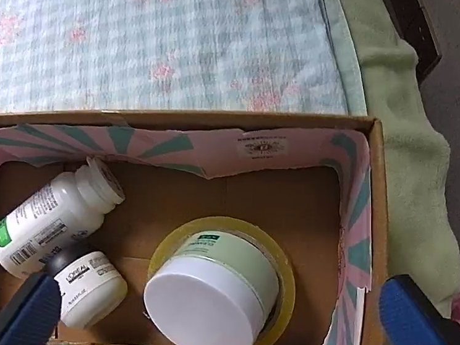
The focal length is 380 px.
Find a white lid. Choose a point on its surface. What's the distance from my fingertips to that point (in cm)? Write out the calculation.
Where the fingertips would meet: at (219, 277), depth ≈ 12.9 cm
White lid: at (197, 302), depth ≈ 19.5 cm
Forward = object depth − fingertip depth = 19.5 − 12.9 = 6.6 cm
Right of the fingertips ≈ -1.1 cm
Down from the fingertips ≈ 3.3 cm
Distance = √(forward² + right² + down²) = √(6.6² + (-1.1)² + 3.3²) = 7.5 cm
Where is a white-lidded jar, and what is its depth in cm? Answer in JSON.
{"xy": [67, 210], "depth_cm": 24.6}
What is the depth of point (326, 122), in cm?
18.3
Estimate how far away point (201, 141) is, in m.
0.206
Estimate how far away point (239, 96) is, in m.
0.291
